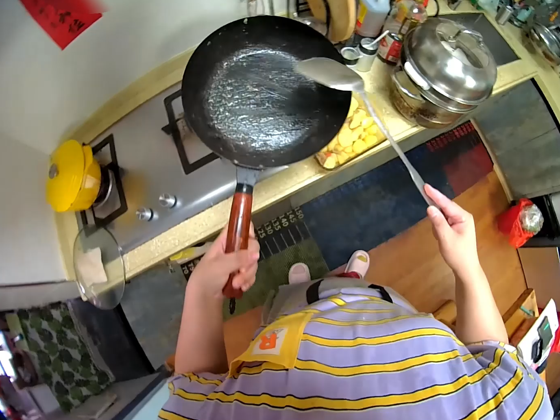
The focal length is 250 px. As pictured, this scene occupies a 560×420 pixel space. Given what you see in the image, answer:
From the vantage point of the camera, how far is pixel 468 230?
29.2 centimetres

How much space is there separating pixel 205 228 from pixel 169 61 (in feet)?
1.780

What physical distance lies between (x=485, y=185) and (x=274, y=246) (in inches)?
66.72

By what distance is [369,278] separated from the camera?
134.7 cm

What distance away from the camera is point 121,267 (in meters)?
0.650

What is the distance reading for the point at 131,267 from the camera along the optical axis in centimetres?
65.9

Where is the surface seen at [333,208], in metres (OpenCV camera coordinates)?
(0.319, -0.007, 1.496)

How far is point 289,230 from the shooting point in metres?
1.472

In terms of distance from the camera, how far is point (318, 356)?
0.246 meters

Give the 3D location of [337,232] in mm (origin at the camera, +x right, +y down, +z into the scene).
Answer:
(336, 132, 1445)

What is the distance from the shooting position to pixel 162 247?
66.6 cm

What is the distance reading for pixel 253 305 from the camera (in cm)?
144.0

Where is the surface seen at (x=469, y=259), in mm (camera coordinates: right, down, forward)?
(278, 82, 294)

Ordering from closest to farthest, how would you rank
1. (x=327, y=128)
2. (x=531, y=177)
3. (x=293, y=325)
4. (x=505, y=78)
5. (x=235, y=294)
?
(x=293, y=325), (x=235, y=294), (x=327, y=128), (x=505, y=78), (x=531, y=177)

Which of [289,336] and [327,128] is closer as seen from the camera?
[289,336]

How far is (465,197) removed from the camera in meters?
1.606

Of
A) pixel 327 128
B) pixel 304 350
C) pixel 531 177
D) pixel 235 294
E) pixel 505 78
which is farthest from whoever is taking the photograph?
pixel 531 177

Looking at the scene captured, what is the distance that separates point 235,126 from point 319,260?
1.147 meters

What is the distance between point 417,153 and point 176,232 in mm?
1581

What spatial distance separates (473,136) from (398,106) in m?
1.428

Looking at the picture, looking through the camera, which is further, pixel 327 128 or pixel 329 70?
pixel 327 128

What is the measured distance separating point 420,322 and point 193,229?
22.88 inches

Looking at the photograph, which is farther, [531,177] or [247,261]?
[531,177]
